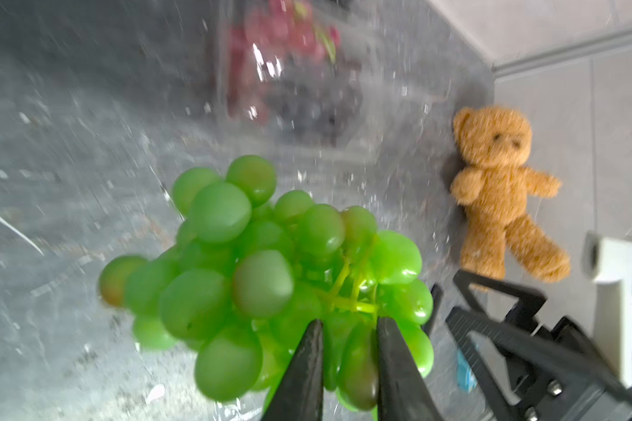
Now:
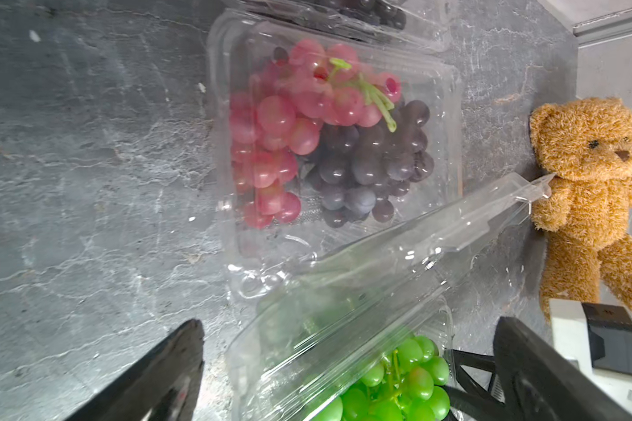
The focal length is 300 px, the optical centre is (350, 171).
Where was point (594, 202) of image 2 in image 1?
[499, 183]
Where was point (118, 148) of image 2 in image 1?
[145, 49]
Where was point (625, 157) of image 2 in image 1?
[518, 146]
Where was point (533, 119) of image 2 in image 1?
[455, 120]
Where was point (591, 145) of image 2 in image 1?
[495, 136]
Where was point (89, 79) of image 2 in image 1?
[133, 0]
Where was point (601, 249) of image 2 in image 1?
[507, 224]
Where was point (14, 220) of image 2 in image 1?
[73, 73]
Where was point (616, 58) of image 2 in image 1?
[522, 88]
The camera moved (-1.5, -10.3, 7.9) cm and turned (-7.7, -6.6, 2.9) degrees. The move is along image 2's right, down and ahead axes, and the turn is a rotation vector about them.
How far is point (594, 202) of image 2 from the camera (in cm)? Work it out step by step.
Match in image 1: (499, 183)
Lens distortion: small
Corrected for the turn = (499, 183) rotated by (7.7, 6.6, -2.9) degrees = (545, 133)
Shift in y = 133 − 202 = -69 px
Pixels from centre = 133 − 171 = -38 px
Depth = (focal length × move down − pixels from centre × move ahead) / shift = (300 × (-10.3) − (-38) × 7.9) / (-69) = (-3090 − (-300.2)) / (-69) = -2789.8 / (-69) = 40.4 cm
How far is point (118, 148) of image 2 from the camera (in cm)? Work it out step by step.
Match in image 1: (145, 49)
Lens distortion: small, but non-square pixels can throw off triangulation
Estimated depth ≈ 15.9 cm
